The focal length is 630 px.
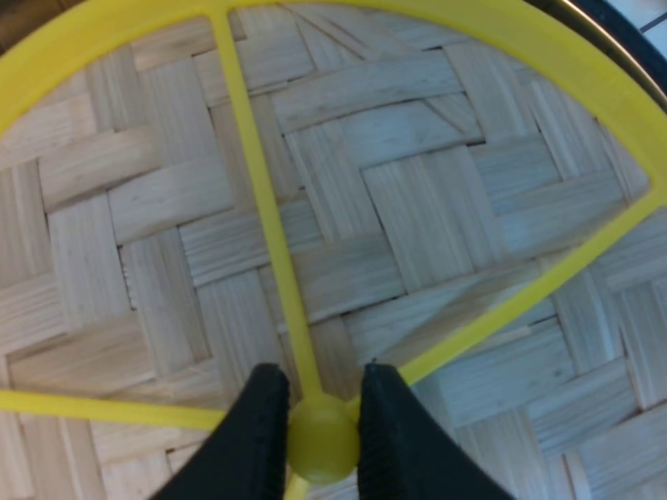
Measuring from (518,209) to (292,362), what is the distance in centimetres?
5.3

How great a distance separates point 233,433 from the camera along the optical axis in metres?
0.088

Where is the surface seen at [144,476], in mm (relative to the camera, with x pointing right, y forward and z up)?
(-35, 117, -43)

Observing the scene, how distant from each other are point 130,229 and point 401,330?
5.5cm

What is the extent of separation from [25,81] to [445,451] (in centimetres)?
10.6

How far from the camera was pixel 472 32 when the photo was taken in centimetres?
13.2

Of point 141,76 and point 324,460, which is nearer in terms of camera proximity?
point 324,460

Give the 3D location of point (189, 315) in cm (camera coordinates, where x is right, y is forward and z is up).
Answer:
(-2.7, 11.6, -1.2)

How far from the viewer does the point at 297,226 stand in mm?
121

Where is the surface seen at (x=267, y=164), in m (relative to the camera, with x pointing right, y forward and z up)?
(-0.013, 0.123, 0.017)

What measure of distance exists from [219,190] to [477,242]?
0.168 ft

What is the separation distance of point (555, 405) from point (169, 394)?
74 mm

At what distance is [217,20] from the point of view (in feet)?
0.417

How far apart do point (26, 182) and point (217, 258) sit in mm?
41

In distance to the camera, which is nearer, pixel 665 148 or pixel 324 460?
pixel 324 460

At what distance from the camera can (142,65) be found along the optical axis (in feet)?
0.414

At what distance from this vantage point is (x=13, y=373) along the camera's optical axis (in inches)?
4.51

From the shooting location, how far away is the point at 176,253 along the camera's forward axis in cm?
11.7

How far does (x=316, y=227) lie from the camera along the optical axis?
121 mm

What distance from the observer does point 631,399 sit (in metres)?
0.124

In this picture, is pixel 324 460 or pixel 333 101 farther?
pixel 333 101
